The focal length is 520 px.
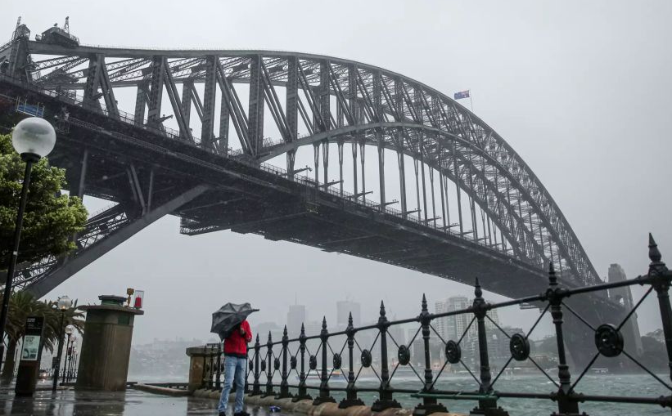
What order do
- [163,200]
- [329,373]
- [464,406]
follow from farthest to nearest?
[163,200], [464,406], [329,373]

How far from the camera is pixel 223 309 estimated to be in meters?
8.22

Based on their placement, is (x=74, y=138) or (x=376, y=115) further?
(x=376, y=115)

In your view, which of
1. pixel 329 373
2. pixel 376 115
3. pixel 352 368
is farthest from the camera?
pixel 376 115

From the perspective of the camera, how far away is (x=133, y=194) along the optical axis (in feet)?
109

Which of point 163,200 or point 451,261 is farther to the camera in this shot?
point 451,261

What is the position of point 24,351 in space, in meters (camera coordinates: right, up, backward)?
(-7.88, -3.62, -13.25)

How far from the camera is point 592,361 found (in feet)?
14.1

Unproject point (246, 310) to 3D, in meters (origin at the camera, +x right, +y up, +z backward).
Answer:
(-1.38, -1.59, -8.10)

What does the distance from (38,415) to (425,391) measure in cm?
543

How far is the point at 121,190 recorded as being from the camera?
3591 centimetres

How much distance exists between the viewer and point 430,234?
5441 centimetres

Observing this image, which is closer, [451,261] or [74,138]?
[74,138]

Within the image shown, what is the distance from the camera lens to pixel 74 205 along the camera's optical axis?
13956mm

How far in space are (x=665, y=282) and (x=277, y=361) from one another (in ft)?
26.2

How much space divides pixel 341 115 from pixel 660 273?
52.4 metres

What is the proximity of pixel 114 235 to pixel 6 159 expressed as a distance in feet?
55.4

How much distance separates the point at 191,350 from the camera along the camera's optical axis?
14673 mm

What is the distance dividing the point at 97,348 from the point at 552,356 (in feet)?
176

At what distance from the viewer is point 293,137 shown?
4378 centimetres

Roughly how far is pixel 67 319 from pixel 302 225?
25.2 m

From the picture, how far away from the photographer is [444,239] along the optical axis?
5555 centimetres

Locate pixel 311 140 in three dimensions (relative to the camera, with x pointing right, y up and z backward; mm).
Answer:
(-2200, 6098, -46954)
